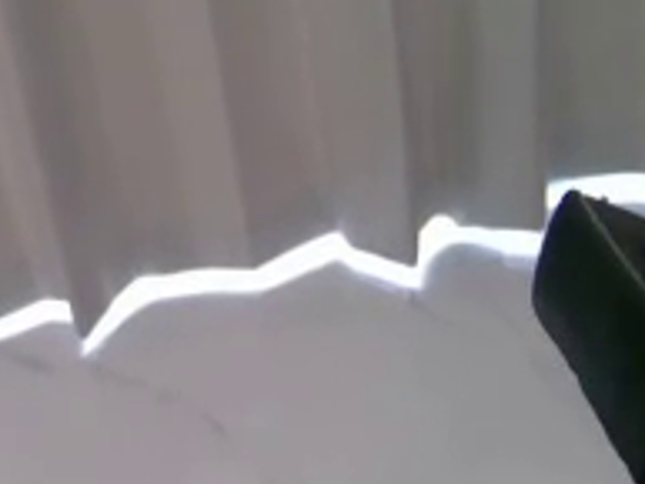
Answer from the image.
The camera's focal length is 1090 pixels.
**Measured from the camera, is the spot at pixel (345, 18) farther than the spot at pixel (603, 178)?**
no

**How far does the spot at pixel (389, 292) lie from the point of view of this shot? No need to be exact.**
~5 feet

**So how far away from us is the spot at pixel (255, 158) in this picture? No need to be exact.**
~5 feet

**Is the spot at pixel (88, 8) further back in the scene than the spot at pixel (526, 181)?**
no

**How far does the spot at pixel (459, 325) lie from the point of view of this shot? No need to be exact.**
~5 feet

**If you measured straight from the spot at pixel (255, 158) to the spot at pixel (526, 181) with a ruler, what would you get? No need to be exact.**
~1 foot

